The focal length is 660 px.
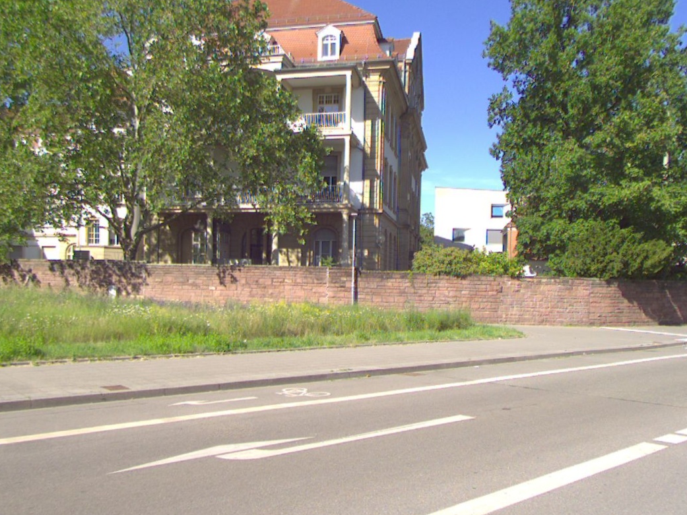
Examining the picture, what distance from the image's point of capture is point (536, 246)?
6523cm

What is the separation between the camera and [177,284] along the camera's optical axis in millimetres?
31252

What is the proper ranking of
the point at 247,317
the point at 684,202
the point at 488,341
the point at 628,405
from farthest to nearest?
the point at 684,202
the point at 488,341
the point at 247,317
the point at 628,405

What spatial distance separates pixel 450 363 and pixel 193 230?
99.9ft

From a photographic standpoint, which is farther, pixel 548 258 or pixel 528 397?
pixel 548 258

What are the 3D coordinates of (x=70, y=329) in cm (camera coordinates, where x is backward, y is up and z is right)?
(-1336, -146, -576)

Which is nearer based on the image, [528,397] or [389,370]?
[528,397]

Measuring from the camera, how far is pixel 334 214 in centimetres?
4313

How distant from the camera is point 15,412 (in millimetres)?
7854

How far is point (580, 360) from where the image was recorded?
16621 mm

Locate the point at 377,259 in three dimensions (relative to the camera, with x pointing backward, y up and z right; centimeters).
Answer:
(-4264, -16, 216)

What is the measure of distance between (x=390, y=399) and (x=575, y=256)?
25792 mm

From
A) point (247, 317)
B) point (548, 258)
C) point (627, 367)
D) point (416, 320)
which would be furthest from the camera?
point (548, 258)

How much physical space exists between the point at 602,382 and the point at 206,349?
775 centimetres

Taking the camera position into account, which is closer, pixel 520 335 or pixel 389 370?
pixel 389 370

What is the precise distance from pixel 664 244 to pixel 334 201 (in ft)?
57.8

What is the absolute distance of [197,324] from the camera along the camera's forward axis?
15.5 m

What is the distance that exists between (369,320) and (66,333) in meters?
9.44

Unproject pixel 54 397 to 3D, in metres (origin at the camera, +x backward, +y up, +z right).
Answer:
(-8.44, -1.82, -3.89)

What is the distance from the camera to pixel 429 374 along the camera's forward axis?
42.0ft

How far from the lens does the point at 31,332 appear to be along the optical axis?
500 inches

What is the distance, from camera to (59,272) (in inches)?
1288

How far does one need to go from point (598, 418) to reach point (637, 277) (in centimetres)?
2827
